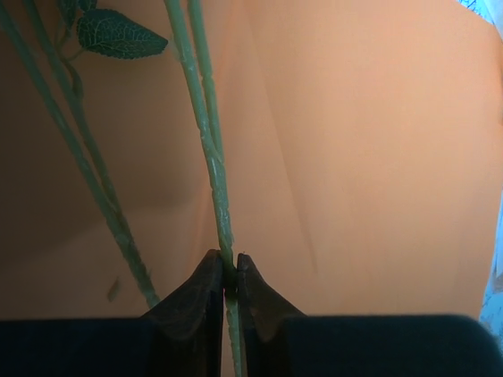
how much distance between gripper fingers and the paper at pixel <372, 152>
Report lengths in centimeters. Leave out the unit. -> 14.5
